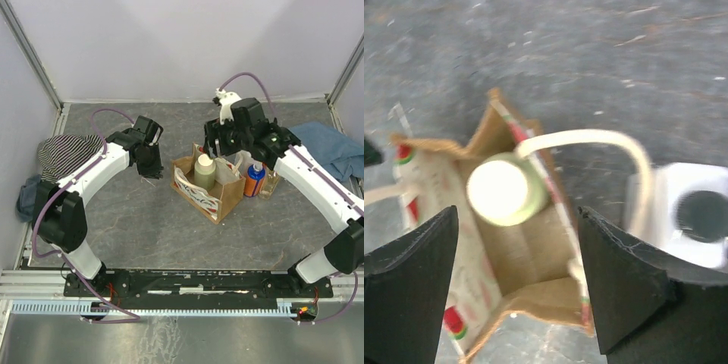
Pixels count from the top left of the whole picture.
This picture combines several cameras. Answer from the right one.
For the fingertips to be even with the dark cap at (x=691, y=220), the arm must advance 2 cm.
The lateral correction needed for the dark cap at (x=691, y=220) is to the right.
